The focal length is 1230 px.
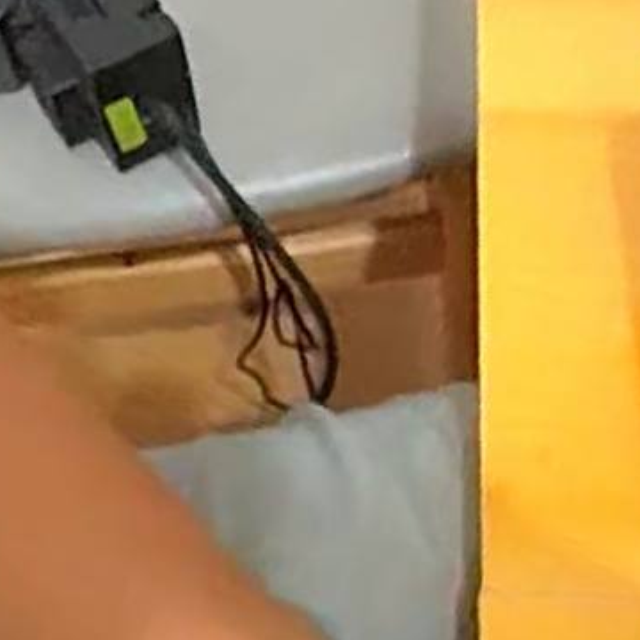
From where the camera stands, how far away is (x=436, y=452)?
15.33 inches

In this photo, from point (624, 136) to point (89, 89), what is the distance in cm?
23.4

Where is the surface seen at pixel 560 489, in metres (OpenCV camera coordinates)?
(0.068, 0.048, 0.353)

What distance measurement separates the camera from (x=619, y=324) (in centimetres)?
37.9

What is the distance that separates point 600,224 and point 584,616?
129mm

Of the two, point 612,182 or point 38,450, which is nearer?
point 38,450

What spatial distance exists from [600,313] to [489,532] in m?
0.080

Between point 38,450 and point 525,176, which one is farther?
point 525,176

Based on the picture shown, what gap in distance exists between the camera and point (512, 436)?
364 mm

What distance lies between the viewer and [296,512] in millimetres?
378

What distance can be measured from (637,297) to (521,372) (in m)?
0.046

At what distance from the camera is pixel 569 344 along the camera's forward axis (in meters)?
0.377

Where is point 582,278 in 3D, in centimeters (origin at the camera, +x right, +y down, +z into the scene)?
(8.3, -1.3, 39.0)

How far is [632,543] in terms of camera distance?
0.346 m

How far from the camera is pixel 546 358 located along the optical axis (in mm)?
375

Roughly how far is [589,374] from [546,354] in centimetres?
1.4

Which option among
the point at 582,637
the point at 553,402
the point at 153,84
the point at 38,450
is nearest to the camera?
the point at 38,450

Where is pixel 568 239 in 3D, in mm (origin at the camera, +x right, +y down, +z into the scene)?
(81, -26, 398)

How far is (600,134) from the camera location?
0.417 m

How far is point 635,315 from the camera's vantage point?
38.2 cm

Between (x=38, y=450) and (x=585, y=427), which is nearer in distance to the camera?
(x=38, y=450)

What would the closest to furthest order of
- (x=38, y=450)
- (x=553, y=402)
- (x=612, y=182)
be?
(x=38, y=450) < (x=553, y=402) < (x=612, y=182)
